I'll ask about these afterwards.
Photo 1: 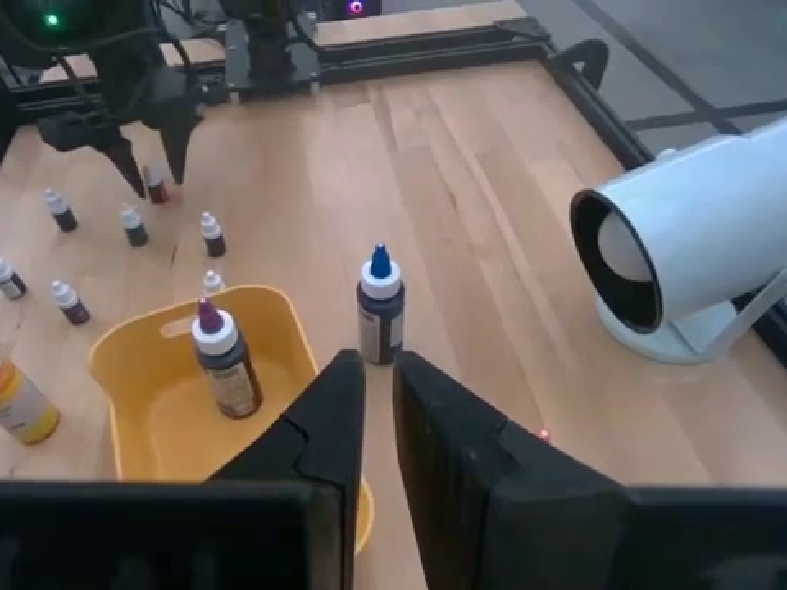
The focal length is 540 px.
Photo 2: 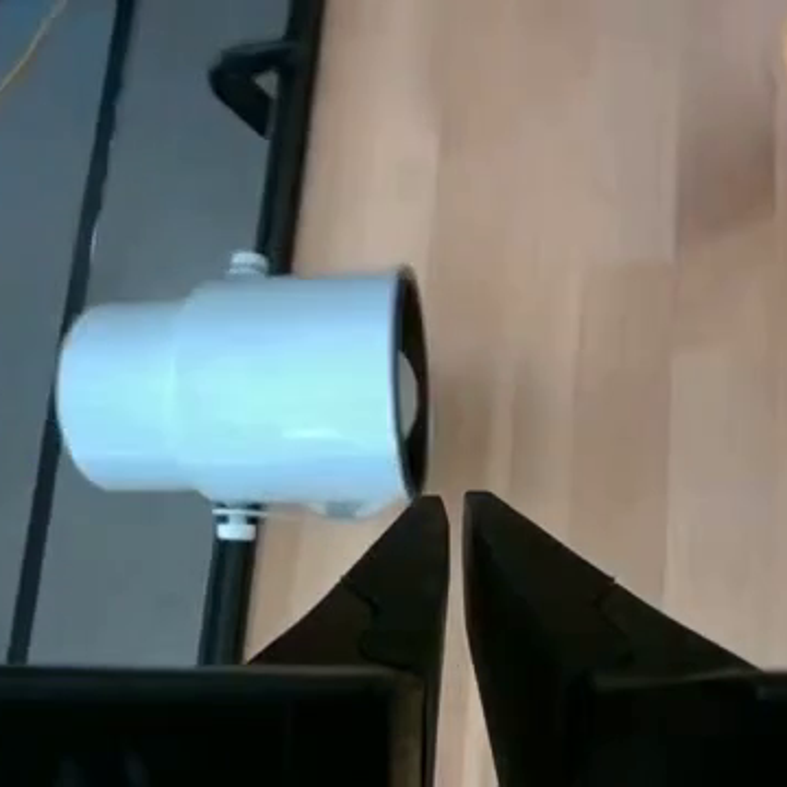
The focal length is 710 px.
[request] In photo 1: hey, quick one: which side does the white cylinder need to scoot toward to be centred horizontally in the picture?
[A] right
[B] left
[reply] [B]
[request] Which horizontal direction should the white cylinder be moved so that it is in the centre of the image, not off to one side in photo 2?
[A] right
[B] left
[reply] [A]
